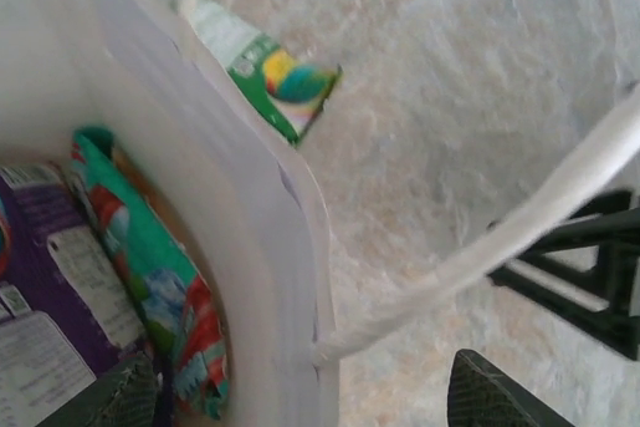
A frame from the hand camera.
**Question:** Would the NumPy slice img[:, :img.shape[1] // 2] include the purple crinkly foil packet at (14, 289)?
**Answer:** Yes.

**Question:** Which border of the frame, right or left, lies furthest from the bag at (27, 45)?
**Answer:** Right.

